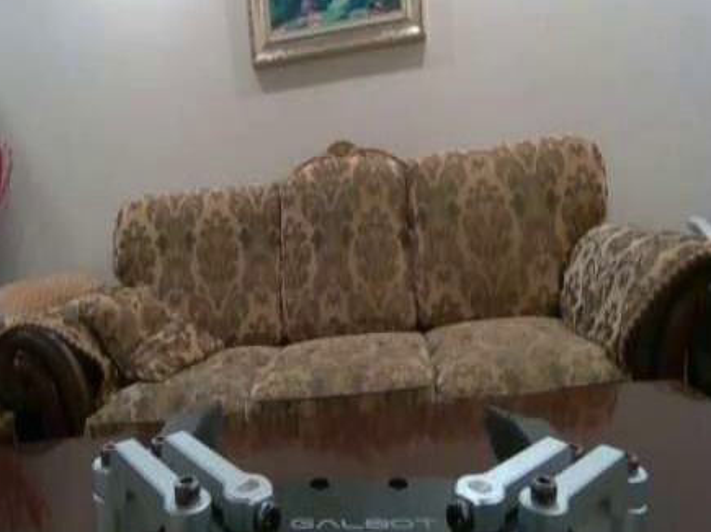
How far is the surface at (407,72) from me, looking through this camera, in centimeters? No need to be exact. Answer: 246
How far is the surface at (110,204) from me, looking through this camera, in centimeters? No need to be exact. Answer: 259
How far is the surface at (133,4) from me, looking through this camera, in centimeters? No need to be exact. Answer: 250
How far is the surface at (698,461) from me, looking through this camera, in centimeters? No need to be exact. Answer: 85
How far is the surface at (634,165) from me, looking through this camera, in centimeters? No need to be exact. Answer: 243
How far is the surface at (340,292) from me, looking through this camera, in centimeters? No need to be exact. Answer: 217
